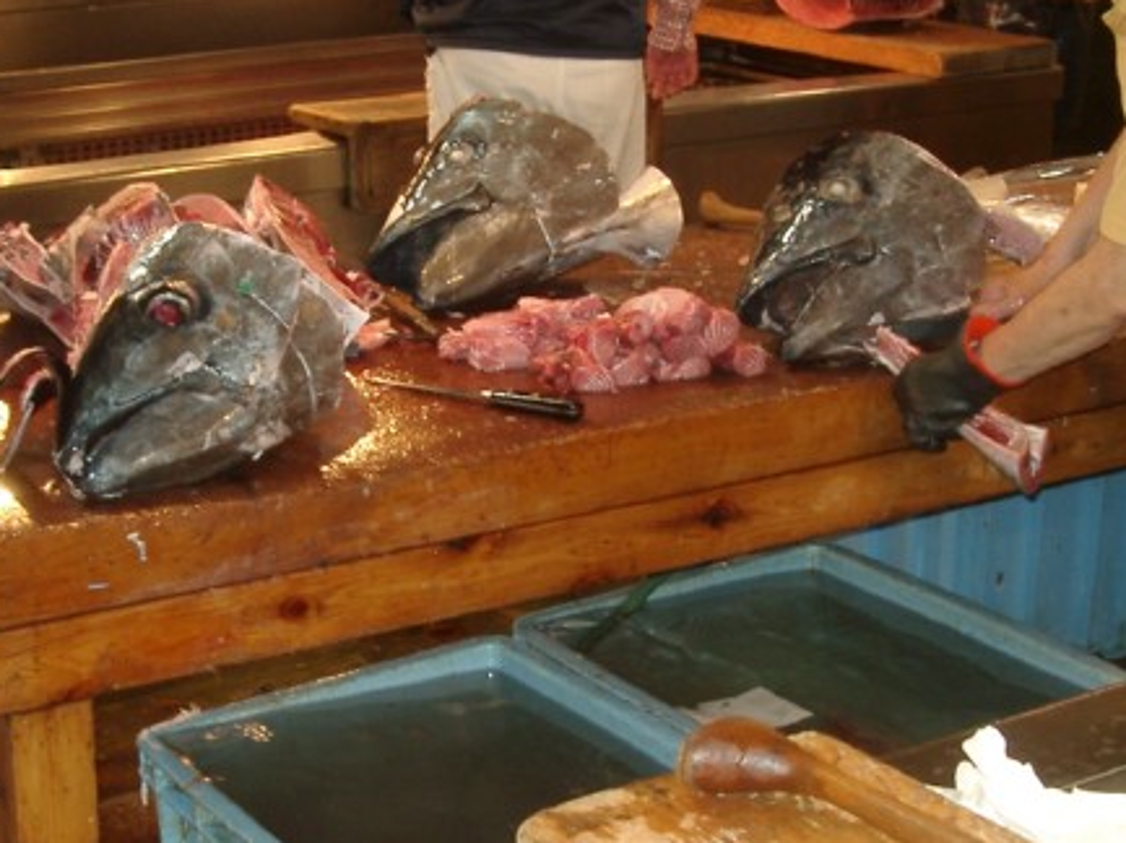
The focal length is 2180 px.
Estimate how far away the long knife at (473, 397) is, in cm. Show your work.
Opposite edges: (362, 378), (583, 411)
Physical size parallel to the image plane ≈ 32.5 cm
Size in the image = √((583 − 362)² + (411 − 378)²) = 223 px
Depth = focal length × physical size / size in the image = 2180 × 32.5 / 223 = 317.7 cm
